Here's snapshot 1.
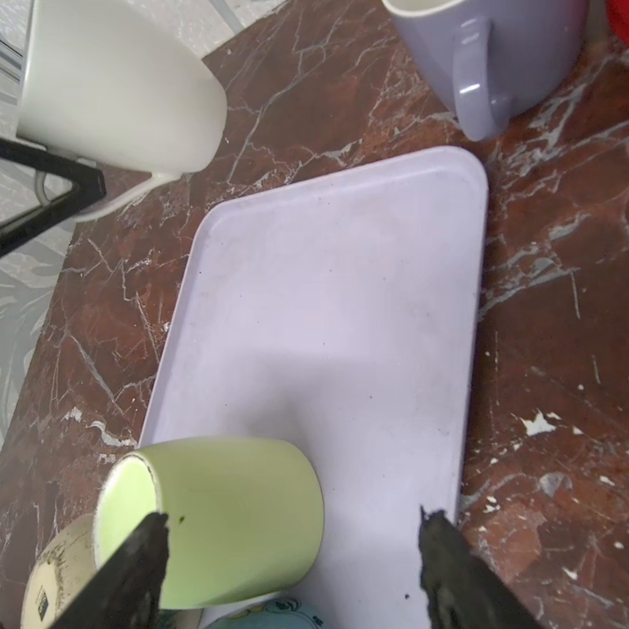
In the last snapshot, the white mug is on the left.
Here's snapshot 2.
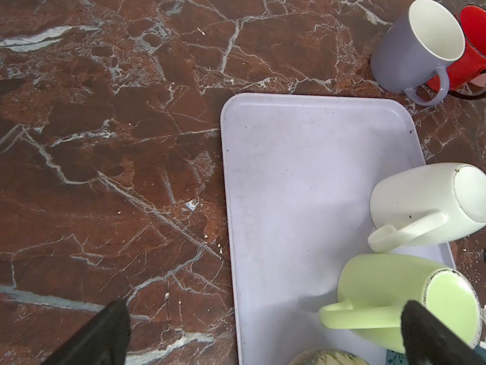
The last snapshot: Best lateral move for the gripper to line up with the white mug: right.
